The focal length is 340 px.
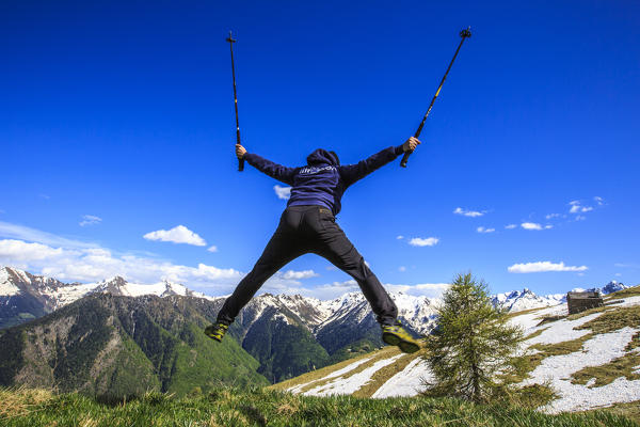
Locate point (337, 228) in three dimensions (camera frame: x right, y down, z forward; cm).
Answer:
(28, 25, 544)

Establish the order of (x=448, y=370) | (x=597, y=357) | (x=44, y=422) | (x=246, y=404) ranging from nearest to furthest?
1. (x=44, y=422)
2. (x=246, y=404)
3. (x=448, y=370)
4. (x=597, y=357)

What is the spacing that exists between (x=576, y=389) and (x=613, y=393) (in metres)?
3.59

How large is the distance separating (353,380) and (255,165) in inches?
2272

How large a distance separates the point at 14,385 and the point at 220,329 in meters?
3.10

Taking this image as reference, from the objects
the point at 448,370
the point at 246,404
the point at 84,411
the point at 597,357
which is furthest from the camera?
the point at 597,357

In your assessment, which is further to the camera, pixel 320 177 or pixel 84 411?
pixel 320 177

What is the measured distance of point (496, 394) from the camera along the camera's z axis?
76.8ft

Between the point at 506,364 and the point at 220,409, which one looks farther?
the point at 506,364

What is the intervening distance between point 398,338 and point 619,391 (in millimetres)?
32240

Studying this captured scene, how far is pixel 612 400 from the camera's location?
81.1ft

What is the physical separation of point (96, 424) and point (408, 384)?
50736 millimetres

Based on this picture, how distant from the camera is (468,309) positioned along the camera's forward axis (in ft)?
86.5

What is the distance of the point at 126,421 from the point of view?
366cm

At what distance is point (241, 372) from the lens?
596 centimetres

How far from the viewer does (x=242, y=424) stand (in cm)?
380

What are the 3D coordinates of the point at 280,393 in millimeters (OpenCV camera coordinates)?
(-750, 3371, 6383)

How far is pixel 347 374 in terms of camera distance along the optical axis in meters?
62.9

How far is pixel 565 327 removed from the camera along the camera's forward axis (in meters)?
48.8

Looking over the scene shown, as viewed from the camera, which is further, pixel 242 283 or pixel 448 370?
pixel 448 370

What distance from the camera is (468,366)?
80.9 feet

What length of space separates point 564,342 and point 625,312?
11.0 metres

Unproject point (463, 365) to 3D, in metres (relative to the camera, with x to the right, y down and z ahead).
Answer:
(10.34, 10.96, 24.53)
